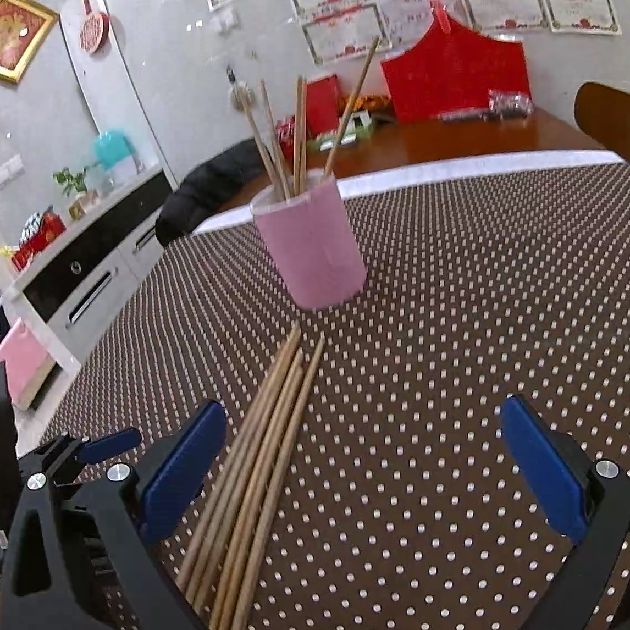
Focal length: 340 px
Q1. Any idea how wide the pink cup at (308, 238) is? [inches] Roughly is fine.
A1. 3 in

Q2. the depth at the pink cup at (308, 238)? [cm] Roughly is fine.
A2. 28 cm

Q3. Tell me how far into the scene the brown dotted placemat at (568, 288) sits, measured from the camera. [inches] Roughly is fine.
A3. 10 in

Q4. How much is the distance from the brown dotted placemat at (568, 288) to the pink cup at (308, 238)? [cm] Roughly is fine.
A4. 22 cm

